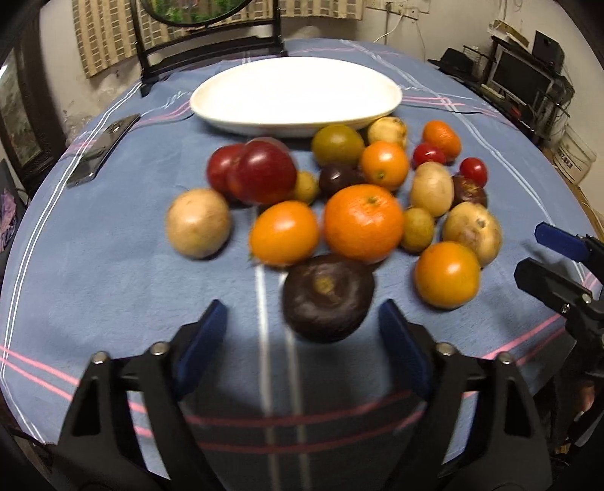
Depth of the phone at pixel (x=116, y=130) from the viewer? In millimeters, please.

About 247 millimeters.

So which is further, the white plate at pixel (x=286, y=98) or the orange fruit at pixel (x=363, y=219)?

The white plate is further.

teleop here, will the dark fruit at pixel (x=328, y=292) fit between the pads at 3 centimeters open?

Nope

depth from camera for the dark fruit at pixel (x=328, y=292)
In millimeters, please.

Its depth is about 103 millimeters.

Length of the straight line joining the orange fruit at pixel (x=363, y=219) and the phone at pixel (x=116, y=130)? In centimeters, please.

About 38.6 centimeters apart.

